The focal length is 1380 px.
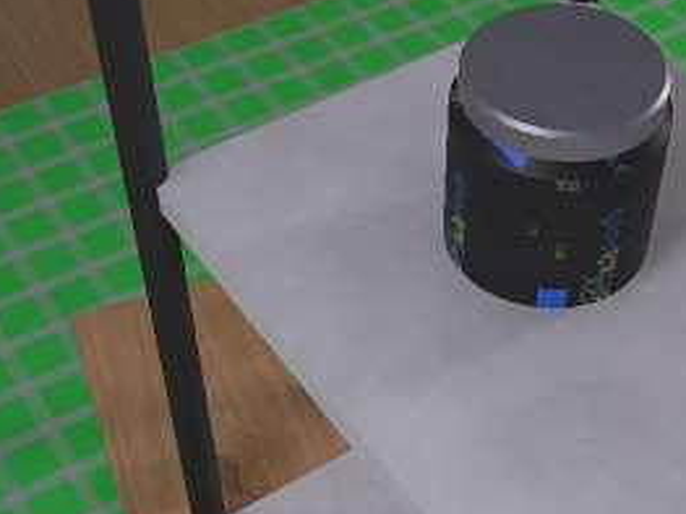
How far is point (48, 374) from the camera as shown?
37.65 inches

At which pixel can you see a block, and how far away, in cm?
(236,455), 86.4 cm

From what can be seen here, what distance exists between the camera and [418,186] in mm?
628

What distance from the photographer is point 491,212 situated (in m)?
0.54

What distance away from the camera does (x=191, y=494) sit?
808 millimetres

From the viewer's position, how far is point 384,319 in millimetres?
573

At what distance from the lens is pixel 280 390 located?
94.0 centimetres

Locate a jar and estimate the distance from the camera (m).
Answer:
(554,155), 0.511 m

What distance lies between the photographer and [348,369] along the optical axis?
1.821 feet
